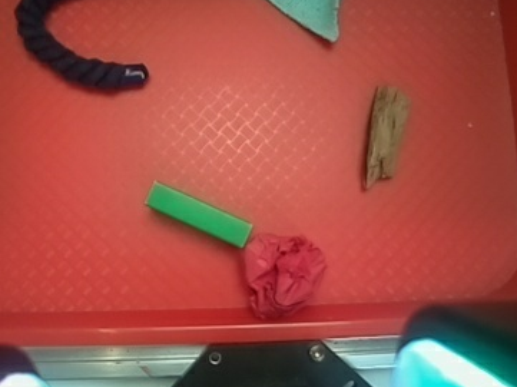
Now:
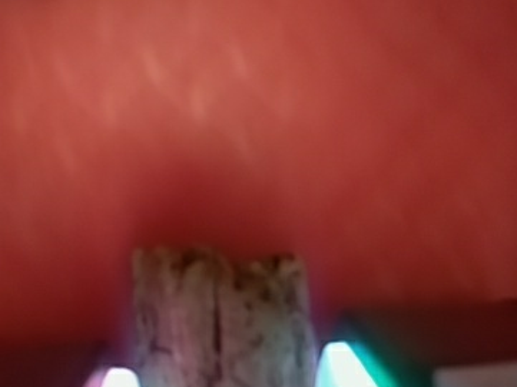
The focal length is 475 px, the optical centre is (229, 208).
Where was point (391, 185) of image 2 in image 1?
[415, 101]
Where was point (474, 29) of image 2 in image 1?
[433, 69]
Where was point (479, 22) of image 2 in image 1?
[434, 68]
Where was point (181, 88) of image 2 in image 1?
[371, 79]
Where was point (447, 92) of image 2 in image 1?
[427, 82]
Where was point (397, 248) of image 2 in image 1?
[417, 114]
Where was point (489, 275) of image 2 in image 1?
[439, 123]
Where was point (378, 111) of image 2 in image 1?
[412, 85]
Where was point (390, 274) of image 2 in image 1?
[415, 120]
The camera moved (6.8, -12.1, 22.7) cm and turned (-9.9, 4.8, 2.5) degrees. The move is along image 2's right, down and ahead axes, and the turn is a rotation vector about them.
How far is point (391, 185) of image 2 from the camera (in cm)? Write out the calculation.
Same point in image 1: (415, 101)
Lens distortion: small
With the camera's turn undone = (415, 101) rotated by (9.9, -4.8, -2.5) degrees = (373, 7)
Parallax in y = 7 - 185 = -178 px
Pixels from centre = 7 - 208 = -201 px
Depth = (focal length × move down - pixels from centre × move ahead) / parallax = (475 × (-12.1) - (-201) × 22.7) / (-178) = (-5747.5 - (-4562.7)) / (-178) = -1184.8 / (-178) = 6.7 cm
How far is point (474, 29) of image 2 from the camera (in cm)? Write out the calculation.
Same point in image 1: (433, 69)
Lens distortion: too large to triangulate
Depth ≈ 6.4 cm
